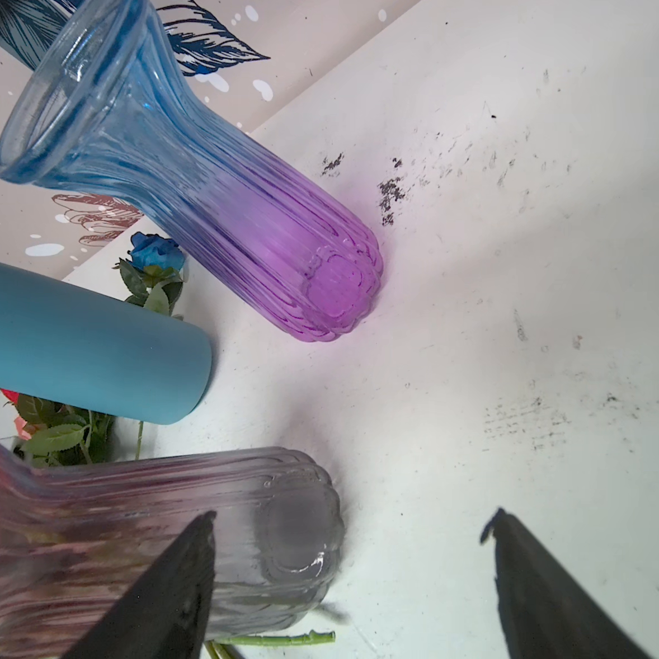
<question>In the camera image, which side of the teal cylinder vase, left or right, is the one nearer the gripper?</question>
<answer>right</answer>
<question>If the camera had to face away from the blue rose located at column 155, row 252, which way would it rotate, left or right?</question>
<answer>right</answer>
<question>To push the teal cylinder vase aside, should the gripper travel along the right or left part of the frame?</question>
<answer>left</answer>
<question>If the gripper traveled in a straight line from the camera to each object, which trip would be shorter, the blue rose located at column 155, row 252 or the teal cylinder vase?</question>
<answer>the teal cylinder vase</answer>
